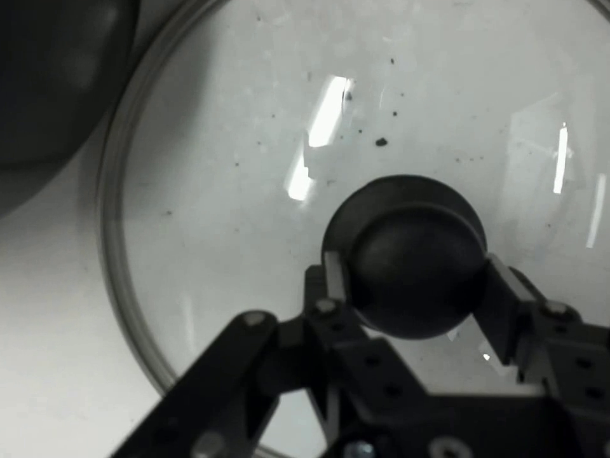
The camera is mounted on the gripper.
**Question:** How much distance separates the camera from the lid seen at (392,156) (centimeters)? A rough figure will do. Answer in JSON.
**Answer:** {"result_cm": 20}

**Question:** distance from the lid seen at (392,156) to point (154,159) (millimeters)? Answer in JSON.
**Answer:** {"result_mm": 103}

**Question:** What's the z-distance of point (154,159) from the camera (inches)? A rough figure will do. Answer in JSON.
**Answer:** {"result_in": 8}

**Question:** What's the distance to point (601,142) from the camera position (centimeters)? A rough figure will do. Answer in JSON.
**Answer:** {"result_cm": 19}

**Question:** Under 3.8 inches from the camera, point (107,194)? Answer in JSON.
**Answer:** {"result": false}

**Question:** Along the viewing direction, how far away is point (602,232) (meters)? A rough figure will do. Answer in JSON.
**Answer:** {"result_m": 0.20}

